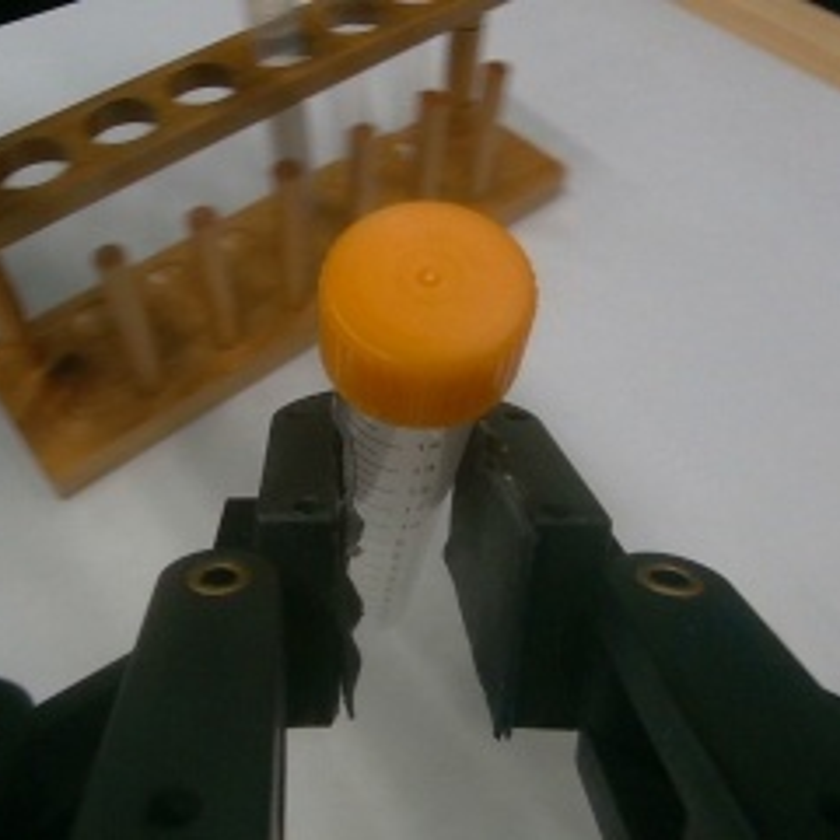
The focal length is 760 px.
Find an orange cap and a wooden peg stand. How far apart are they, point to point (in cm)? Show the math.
Orange cap: pixel (425, 271), depth ≈ 5.9 cm
Wooden peg stand: pixel (106, 369), depth ≈ 26.4 cm
Difference across the image ≈ 8.4 cm
Depth difference = 26.4 - 5.9 = 20.5 cm
Straight-line distance = sqrt(difference across the image^2 + depth difference^2) = sqrt(8.4^2 + 20.5^2) = 22.2 cm
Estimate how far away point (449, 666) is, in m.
0.216
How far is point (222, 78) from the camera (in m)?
0.246
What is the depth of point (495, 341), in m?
0.057
